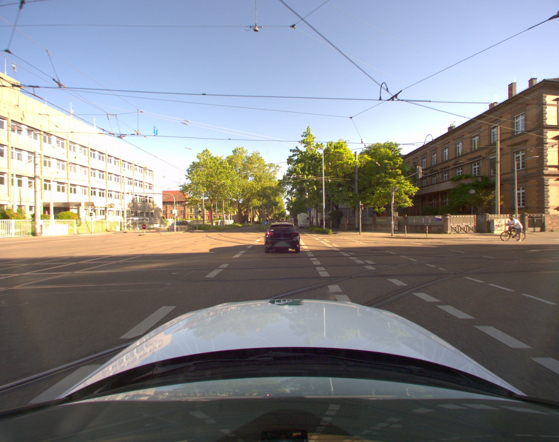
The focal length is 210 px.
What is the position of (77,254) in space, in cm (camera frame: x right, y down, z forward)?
(-1121, 184, 1139)

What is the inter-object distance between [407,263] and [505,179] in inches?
1185

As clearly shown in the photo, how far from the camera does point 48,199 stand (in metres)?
41.6

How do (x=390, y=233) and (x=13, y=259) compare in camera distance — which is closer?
(x=13, y=259)

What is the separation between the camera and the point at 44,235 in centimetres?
2571

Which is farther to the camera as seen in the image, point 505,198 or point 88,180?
point 88,180

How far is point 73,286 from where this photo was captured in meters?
5.38

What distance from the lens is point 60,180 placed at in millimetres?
43793

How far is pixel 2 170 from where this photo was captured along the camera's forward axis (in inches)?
1374

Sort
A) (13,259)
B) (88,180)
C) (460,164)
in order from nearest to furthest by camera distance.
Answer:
(13,259) → (460,164) → (88,180)

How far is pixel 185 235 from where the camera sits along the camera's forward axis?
2490 centimetres

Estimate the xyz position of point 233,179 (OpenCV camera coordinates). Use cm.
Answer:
(-1025, -816, 4246)

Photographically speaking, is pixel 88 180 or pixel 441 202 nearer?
pixel 441 202

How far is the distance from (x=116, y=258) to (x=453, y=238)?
22712 mm

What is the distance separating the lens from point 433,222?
21531 millimetres

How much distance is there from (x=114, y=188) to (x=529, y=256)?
7540 cm

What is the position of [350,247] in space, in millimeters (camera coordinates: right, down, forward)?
(3562, 1478, 11176)

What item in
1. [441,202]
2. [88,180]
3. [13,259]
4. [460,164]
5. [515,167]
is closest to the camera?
[13,259]

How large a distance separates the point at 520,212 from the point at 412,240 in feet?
67.1

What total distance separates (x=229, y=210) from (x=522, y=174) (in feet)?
167

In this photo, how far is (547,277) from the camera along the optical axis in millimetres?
5285

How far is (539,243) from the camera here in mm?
11941

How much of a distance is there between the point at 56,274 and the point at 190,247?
20.5 feet
